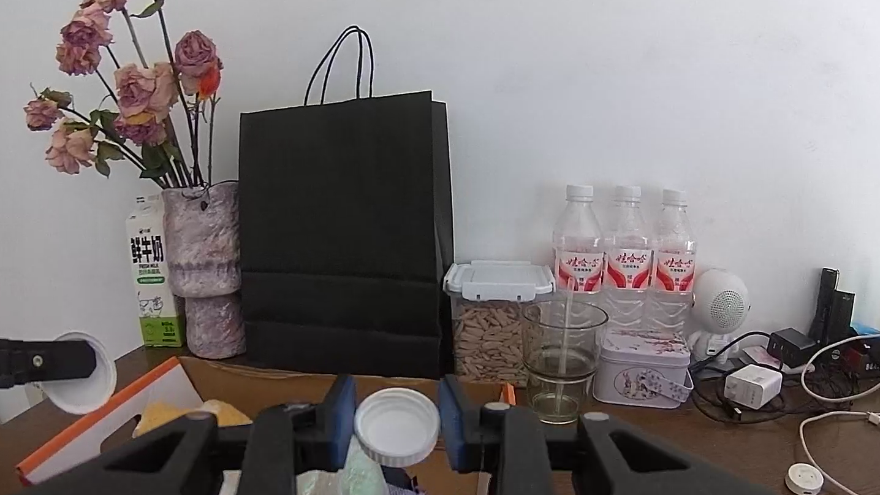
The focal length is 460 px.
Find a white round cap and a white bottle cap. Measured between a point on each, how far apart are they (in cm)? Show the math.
White round cap: at (397, 423), depth ≈ 12.1 cm
White bottle cap: at (574, 191), depth ≈ 49.8 cm
Offset in the image plane ≈ 25.0 cm
Depth offset = 49.8 - 12.1 = 37.7 cm
Straight-line distance = sqrt(offset in the image plane^2 + depth offset^2) = sqrt(25.0^2 + 37.7^2) = 45.2 cm
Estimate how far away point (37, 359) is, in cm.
12.4
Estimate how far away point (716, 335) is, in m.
0.474
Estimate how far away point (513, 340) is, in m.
0.486
